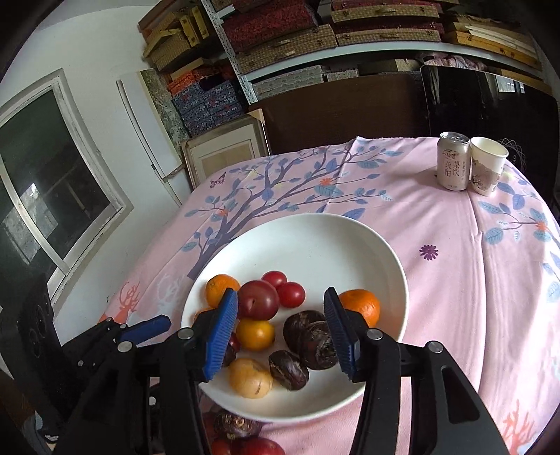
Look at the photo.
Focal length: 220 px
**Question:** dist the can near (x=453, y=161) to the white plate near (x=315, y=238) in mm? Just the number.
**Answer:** 261

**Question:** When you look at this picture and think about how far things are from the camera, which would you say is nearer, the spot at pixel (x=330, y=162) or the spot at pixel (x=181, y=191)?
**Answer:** spot at pixel (x=330, y=162)

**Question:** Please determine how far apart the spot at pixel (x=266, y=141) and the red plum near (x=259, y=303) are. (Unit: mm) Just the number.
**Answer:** 1089

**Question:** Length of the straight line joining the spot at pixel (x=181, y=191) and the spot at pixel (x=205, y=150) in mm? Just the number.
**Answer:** 370

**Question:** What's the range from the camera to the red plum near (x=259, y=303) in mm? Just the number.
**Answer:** 185

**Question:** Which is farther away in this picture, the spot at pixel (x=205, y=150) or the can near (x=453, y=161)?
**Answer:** spot at pixel (x=205, y=150)

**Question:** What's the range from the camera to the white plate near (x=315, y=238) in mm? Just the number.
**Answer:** 286

